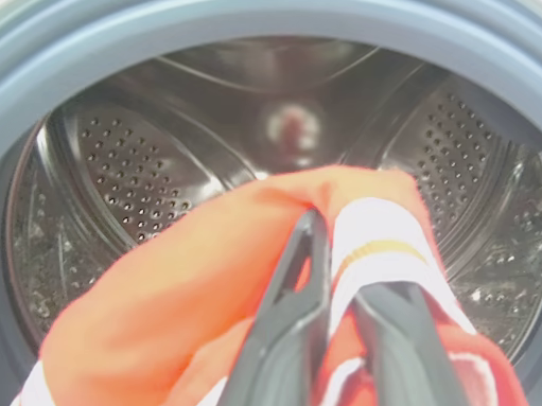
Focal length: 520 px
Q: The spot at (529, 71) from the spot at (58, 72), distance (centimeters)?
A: Just about 16.5 centimeters.
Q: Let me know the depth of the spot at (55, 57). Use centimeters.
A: About 18.9 centimeters.
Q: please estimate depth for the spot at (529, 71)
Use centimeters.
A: 17.6 centimeters, roughly.
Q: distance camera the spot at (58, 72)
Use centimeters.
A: 19.1 centimeters or so.
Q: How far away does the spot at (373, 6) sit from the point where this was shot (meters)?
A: It's 0.173 meters away.
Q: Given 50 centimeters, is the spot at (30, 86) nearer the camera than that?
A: yes
